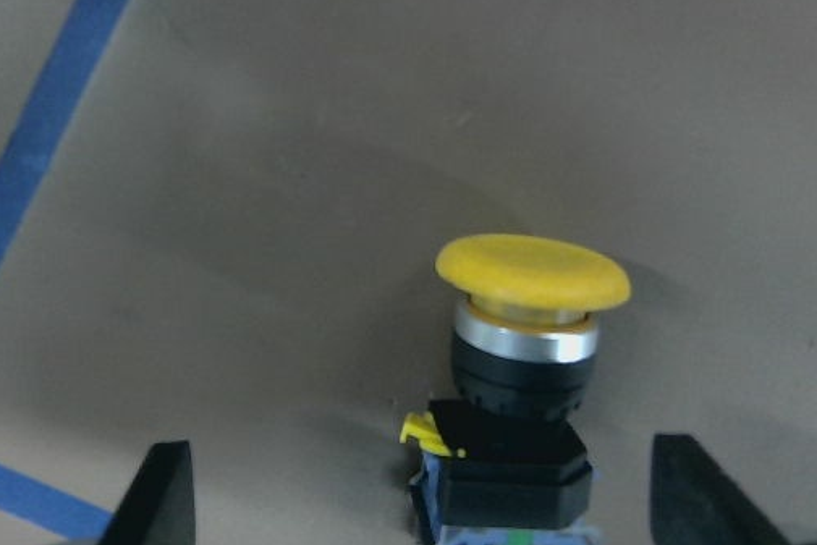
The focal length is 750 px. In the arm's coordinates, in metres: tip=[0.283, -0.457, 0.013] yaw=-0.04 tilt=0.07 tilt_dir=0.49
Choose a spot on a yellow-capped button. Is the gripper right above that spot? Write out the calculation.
Yellow-capped button: at (508, 272)
Where the gripper would land: (415, 456)
Offset right in the picture: about 0.016 m
Offset up in the picture: about 0.043 m
Picture right, in the arm's axes = (cos(yaw), sin(yaw)) = (cos(-0.04), sin(-0.04)) = (0.999, -0.040)
Picture up, in the arm's axes = (-sin(yaw), cos(yaw)) = (0.040, 0.999)
Move = offset right * picture right + offset up * picture up = 0.016 * (0.999, -0.040) + 0.043 * (0.040, 0.999) = (0.018, 0.042) m
New position = tip + move = (0.283, -0.457) + (0.018, 0.042) = (0.301, -0.415) m
Distance to move = sqrt(0.018^2 + 0.042^2) = 0.046 m
Lined up (within 0.02 m)? 0.046 >= 0.02, so no
